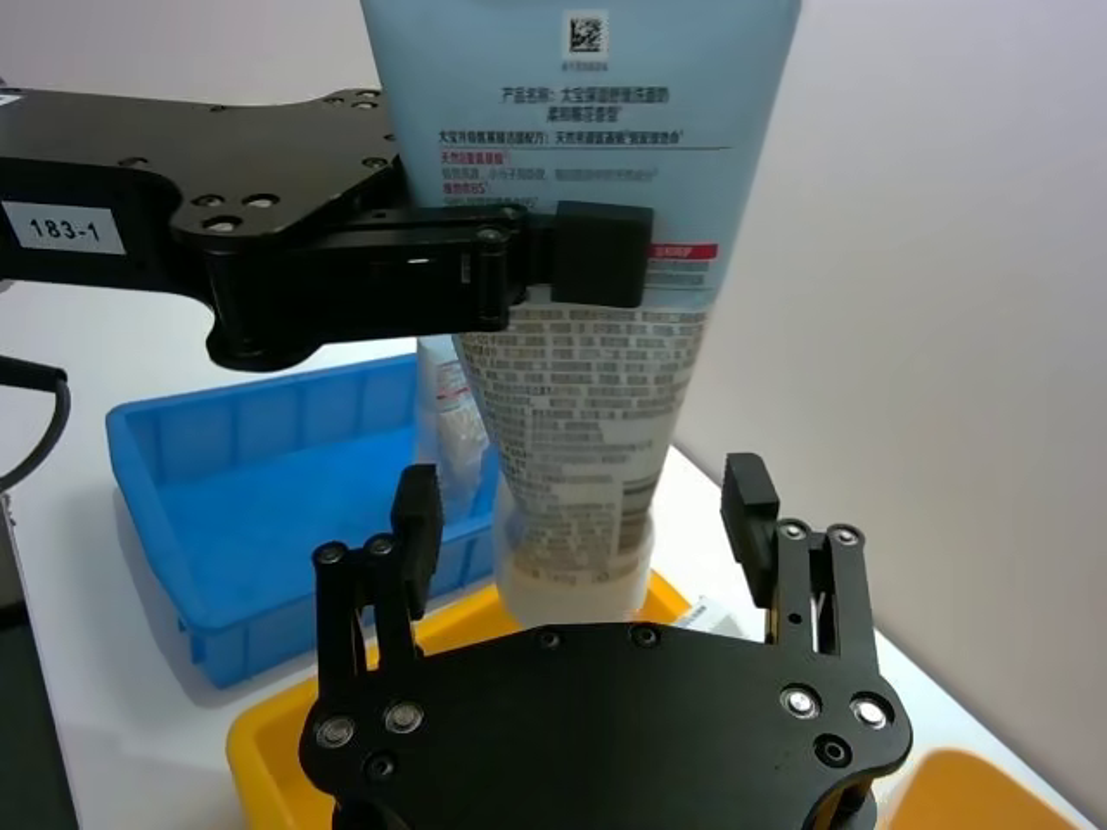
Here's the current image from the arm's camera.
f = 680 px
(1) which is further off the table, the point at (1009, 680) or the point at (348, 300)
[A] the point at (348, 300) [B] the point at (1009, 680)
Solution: [A] the point at (348, 300)
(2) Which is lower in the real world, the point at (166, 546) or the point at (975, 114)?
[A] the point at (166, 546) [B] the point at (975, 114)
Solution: [A] the point at (166, 546)
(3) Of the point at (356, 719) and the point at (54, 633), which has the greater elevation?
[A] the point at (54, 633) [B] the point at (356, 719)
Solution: [B] the point at (356, 719)
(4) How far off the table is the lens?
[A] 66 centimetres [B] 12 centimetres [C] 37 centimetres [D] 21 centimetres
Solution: [C] 37 centimetres
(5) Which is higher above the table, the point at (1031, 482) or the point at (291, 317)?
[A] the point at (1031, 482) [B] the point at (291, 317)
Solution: [B] the point at (291, 317)
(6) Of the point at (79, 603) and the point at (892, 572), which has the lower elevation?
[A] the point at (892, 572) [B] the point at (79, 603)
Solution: [B] the point at (79, 603)
